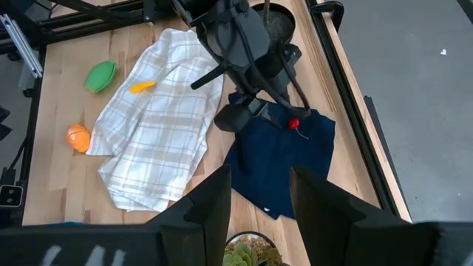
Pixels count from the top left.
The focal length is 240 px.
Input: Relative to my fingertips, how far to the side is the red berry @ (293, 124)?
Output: 97 millimetres to the right
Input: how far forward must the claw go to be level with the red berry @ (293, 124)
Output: approximately 375 millimetres
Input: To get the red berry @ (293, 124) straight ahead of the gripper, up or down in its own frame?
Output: down
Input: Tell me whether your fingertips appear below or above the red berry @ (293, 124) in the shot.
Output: below
